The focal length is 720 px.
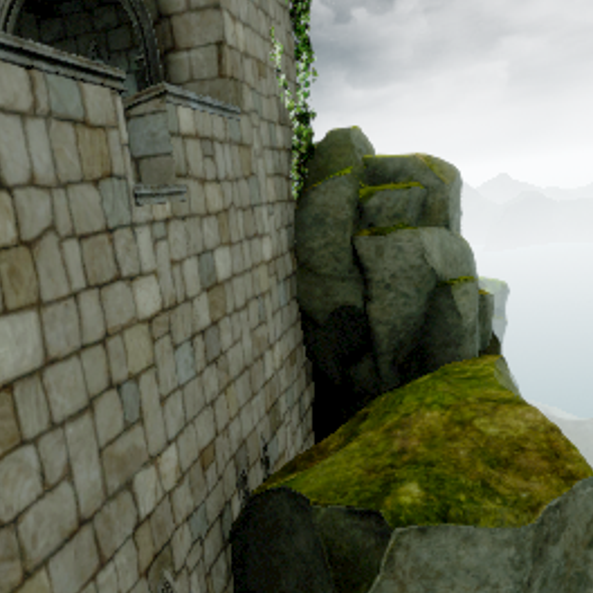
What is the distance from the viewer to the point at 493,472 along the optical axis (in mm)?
5499

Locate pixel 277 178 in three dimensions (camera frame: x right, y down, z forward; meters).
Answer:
(-0.32, -1.58, 10.26)

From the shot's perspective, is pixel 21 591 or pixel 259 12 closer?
pixel 21 591

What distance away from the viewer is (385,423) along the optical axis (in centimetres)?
657

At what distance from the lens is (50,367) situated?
13.5 ft

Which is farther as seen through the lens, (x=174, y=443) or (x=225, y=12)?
(x=225, y=12)

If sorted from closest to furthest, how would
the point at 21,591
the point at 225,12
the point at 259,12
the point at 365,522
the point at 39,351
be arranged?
the point at 21,591 → the point at 39,351 → the point at 365,522 → the point at 225,12 → the point at 259,12

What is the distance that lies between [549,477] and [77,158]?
13.4 feet

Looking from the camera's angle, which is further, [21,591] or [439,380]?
[439,380]

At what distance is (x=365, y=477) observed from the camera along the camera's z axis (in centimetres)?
567

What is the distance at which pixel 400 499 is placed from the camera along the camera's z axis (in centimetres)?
518

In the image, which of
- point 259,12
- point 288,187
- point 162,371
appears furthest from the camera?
point 288,187

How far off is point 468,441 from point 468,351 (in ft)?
15.3

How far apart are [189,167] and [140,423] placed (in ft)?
8.76

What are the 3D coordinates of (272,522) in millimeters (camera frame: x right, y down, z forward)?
(-224, 2029, 6219)

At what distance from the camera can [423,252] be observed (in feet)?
33.9

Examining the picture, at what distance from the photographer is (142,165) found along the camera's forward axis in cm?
645

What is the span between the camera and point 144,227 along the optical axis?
18.5ft

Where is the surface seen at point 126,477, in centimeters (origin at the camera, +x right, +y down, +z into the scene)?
(-122, 131, 493)

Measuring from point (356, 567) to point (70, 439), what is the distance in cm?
234

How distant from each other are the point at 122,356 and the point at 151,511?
48.5 inches

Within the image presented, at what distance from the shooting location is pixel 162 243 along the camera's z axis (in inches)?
235

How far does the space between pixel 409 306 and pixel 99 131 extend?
6367 mm
